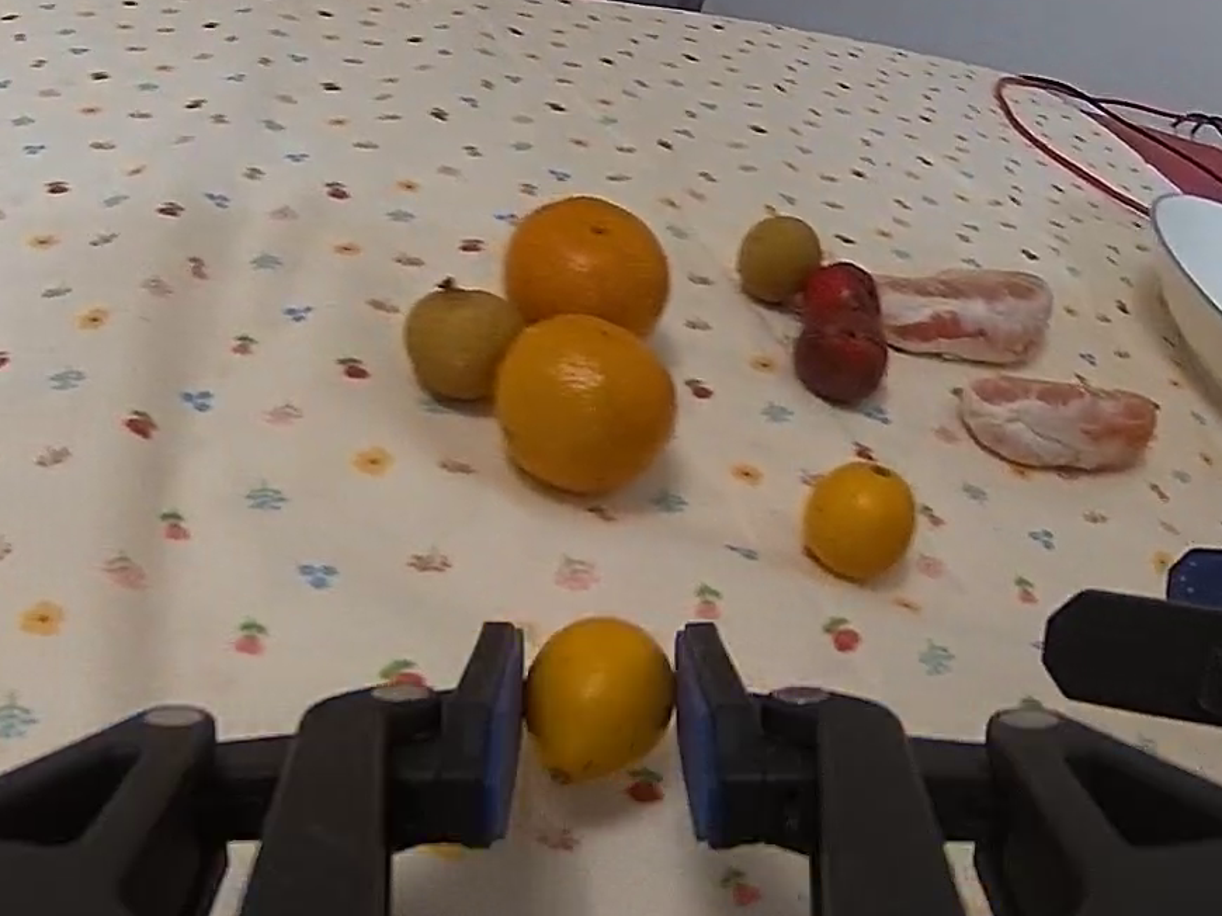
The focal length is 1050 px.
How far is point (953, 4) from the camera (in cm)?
137.7
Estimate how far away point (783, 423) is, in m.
0.265
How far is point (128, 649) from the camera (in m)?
0.163
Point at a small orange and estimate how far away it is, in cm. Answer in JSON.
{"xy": [597, 694], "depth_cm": 13.6}
